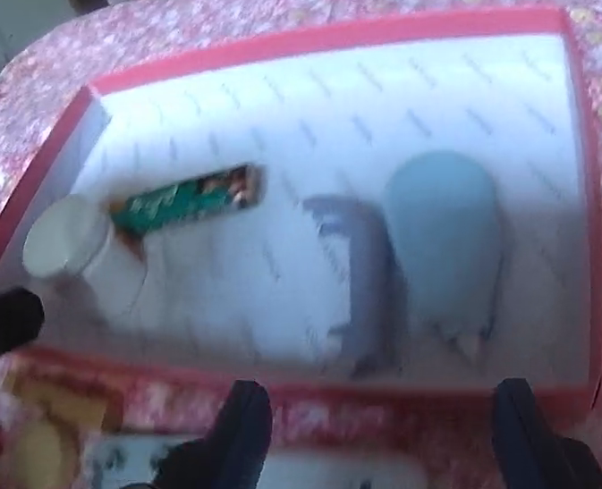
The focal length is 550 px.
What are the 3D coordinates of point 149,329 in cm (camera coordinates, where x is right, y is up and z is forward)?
(-6.4, -3.5, 22.5)

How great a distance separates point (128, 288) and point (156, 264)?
1.8 centimetres

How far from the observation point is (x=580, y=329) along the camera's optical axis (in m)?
0.16

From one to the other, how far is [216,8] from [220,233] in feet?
0.94

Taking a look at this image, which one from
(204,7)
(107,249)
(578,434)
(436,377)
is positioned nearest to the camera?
(578,434)

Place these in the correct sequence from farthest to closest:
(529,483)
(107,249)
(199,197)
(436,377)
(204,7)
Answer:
(204,7) → (199,197) → (107,249) → (436,377) → (529,483)

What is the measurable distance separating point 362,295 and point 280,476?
7.0 cm

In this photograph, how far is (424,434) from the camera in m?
0.16

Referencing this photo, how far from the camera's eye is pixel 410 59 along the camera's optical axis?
25.3 cm

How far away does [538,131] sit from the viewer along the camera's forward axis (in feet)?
0.68

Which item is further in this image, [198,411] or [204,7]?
[204,7]

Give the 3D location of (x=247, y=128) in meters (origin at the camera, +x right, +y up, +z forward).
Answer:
(-0.028, 0.059, 0.277)

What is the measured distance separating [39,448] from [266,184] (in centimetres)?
15.2

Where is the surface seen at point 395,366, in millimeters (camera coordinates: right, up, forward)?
(31, -40, 176)

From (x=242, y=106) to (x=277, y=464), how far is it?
196 mm

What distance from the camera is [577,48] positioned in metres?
0.19

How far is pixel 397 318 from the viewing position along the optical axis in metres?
0.18

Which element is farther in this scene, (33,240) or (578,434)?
(33,240)

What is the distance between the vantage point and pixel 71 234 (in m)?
0.21

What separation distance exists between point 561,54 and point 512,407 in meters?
0.19

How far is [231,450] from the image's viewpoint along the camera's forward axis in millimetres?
95

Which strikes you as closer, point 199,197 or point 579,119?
point 579,119

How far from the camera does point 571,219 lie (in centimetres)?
18.1
